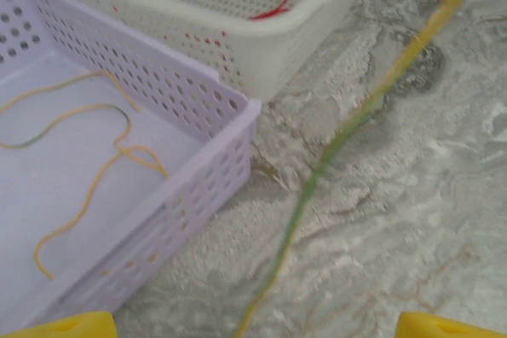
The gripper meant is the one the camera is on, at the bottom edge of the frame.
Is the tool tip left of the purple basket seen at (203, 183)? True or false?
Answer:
false
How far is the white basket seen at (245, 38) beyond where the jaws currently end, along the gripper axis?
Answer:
about 0.177 m
